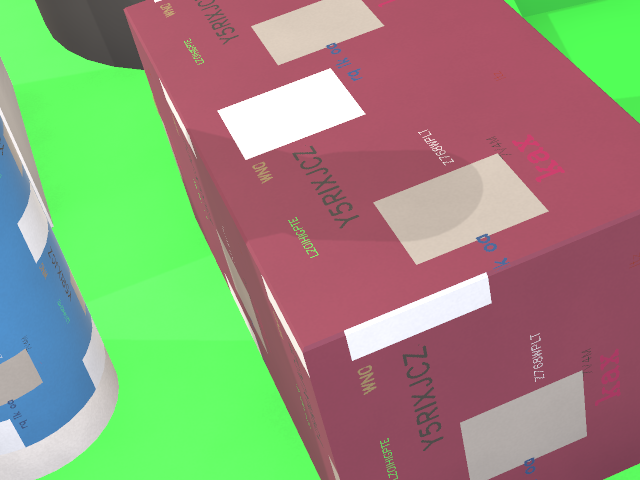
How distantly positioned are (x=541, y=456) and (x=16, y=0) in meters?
0.42

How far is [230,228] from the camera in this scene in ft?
1.05

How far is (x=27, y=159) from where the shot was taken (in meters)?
0.47

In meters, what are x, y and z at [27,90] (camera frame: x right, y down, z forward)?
(-0.136, -0.070, 0.552)

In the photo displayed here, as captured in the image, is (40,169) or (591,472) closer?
(591,472)

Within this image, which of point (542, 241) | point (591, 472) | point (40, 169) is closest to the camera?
point (542, 241)

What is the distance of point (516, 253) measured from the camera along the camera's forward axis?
27.1cm

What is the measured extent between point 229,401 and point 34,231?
0.285 feet

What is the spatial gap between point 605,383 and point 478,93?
8.4cm

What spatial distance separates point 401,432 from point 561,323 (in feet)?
0.15

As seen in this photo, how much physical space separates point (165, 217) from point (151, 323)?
5.8 cm

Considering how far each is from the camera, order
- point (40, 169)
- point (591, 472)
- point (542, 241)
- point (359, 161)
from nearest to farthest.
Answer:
1. point (542, 241)
2. point (359, 161)
3. point (591, 472)
4. point (40, 169)

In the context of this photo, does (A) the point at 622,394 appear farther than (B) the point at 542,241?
Yes

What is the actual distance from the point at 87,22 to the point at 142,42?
0.18 m

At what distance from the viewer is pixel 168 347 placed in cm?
40.7

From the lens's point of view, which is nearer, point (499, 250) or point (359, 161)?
point (499, 250)

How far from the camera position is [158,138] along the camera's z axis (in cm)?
50.2

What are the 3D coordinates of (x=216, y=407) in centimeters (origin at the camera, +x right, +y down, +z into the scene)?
(-3.3, 5.4, 38.2)

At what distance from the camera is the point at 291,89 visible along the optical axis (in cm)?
33.9

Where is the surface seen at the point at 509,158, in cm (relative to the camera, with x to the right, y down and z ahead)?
(4.8, -2.0, 29.7)

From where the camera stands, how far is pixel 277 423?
372 mm

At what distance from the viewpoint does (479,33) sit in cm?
34.2

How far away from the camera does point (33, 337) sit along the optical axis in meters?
0.35
